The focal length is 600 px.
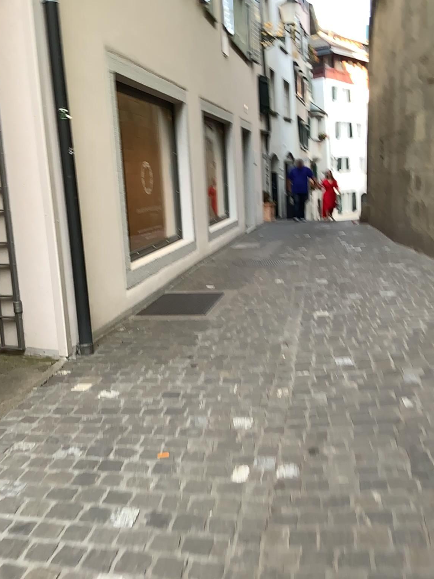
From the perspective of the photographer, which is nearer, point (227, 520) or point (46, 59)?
point (227, 520)

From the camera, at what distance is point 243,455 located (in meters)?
2.64

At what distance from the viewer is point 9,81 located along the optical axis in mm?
3842

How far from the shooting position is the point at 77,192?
415 centimetres

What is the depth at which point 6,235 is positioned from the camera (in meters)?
4.12

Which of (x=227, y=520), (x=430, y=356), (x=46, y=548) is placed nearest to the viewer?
(x=46, y=548)

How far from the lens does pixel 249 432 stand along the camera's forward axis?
2.85 meters

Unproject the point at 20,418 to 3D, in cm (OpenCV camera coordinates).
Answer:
(-100, 66, 312)

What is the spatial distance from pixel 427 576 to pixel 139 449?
1330 millimetres

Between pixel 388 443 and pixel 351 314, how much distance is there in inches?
87.4

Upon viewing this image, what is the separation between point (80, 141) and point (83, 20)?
3.14ft

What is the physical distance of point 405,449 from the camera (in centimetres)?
256

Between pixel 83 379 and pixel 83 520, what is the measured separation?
61.9 inches

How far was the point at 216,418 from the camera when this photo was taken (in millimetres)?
3030

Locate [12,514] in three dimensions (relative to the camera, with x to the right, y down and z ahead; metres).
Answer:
(-0.74, 0.82, 2.24)

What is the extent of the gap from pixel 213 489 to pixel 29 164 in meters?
2.53

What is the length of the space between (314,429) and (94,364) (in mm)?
1717

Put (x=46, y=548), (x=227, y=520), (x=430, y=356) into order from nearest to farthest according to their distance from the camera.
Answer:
(x=46, y=548)
(x=227, y=520)
(x=430, y=356)

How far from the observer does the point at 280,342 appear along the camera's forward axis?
4236mm

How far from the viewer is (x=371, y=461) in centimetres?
250

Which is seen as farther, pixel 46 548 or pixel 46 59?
pixel 46 59

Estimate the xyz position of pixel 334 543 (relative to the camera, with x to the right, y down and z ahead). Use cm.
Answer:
(38, 83, 201)

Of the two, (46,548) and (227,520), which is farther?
(227,520)
